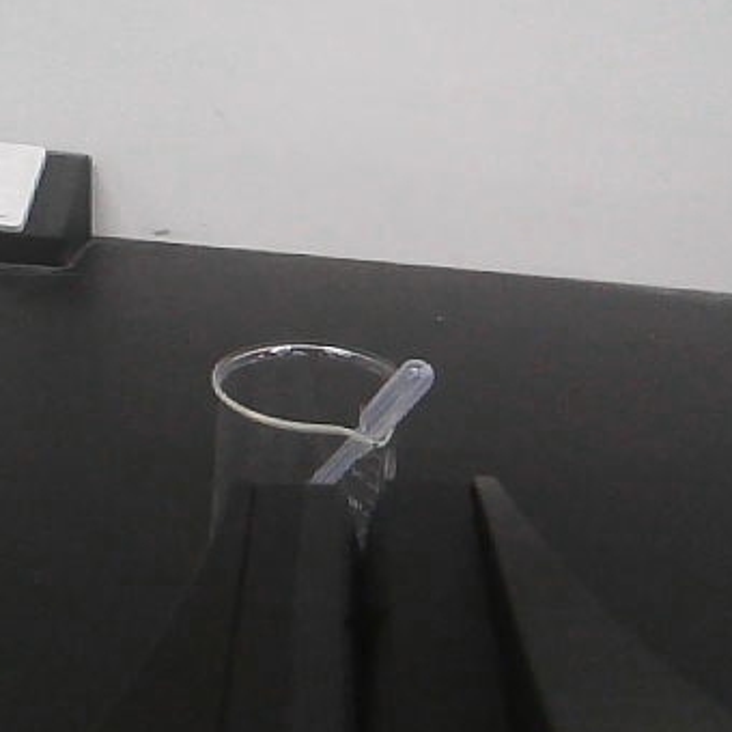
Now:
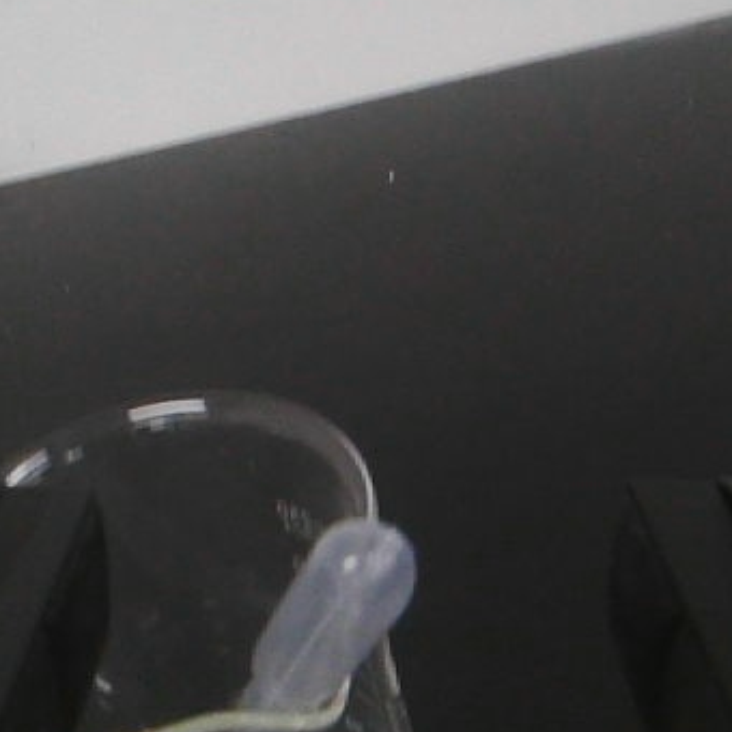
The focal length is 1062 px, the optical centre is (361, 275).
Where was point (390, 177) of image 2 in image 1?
[438, 318]
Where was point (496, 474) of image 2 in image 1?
[453, 479]
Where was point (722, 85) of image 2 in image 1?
[680, 331]
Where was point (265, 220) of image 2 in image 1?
[351, 318]
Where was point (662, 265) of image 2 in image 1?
[592, 414]
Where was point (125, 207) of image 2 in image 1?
[259, 283]
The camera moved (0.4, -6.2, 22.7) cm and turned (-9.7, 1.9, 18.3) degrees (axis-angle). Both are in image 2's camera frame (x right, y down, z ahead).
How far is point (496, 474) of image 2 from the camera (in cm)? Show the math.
In image 1: (453, 479)
Lens distortion: small
Corrected for the turn = (453, 479) rotated by (9.7, -1.9, -18.3) degrees = (447, 267)
Disparity in y = 267 - 474 = -207 px
Pixels from centre = 267 - 275 = -8 px
Depth = (focal length · move down - pixels from centre · move ahead) / disparity = (1062 · (-6.2) - (-8) · 22.7) / (-207) = (-6584.4 - (-181.6)) / (-207) = -6402.8 / (-207) = 30.9 cm
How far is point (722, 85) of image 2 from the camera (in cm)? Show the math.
In image 1: (680, 331)
Lens distortion: small
Corrected for the turn = (680, 331) rotated by (9.7, -1.9, -18.3) degrees = (619, 56)
Disparity in x = 619 - 722 = -103 px
Pixels from centre = 619 - 361 = 258 px
Depth = (focal length · move right - pixels from centre · move ahead) / disparity = (1062 · 0.4 - 258 · 22.7) / (-103) = (424.8 - 5856.6) / (-103) = -5431.8 / (-103) = 52.7 cm
